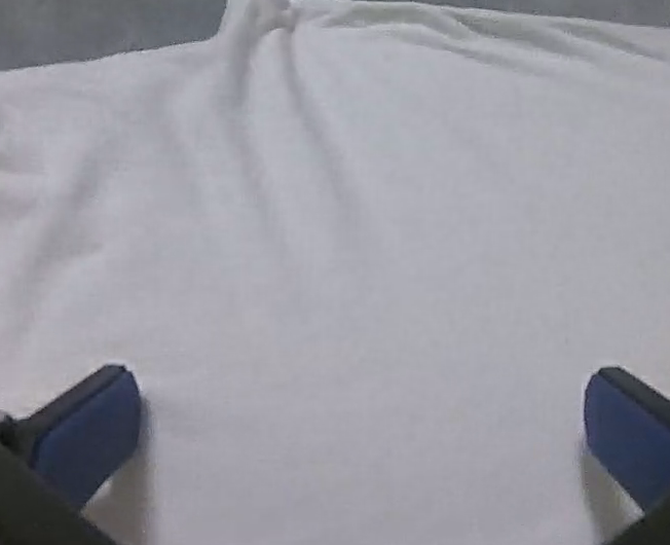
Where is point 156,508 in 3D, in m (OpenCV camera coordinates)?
(-0.037, 0.049, 0.151)

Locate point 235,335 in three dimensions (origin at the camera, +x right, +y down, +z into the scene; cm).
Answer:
(-2.3, 1.5, 17.6)

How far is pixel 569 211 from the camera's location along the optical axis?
20.7 centimetres

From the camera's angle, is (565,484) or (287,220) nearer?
(565,484)

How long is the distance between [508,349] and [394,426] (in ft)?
0.115

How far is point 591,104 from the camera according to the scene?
0.232 m

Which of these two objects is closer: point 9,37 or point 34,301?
point 34,301

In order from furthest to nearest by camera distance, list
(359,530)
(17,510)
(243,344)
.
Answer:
(243,344) → (359,530) → (17,510)

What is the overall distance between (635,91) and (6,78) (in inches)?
7.87

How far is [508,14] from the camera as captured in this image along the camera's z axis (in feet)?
0.814

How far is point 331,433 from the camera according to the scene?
0.165 meters

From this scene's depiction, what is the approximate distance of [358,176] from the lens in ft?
0.677

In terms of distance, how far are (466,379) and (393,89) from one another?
95 millimetres

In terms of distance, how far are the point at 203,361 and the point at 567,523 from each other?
0.290 ft

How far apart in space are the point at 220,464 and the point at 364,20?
15.4 centimetres

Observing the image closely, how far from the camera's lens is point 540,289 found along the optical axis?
192 mm

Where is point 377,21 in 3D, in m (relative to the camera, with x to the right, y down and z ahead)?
(0.014, -0.083, 0.245)

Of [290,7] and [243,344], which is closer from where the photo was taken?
[243,344]

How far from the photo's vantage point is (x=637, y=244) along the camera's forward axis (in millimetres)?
202

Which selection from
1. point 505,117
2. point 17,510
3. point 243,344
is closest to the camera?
point 17,510

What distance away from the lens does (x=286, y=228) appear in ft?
0.636

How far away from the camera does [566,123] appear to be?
0.225 m

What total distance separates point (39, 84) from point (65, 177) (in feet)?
0.119
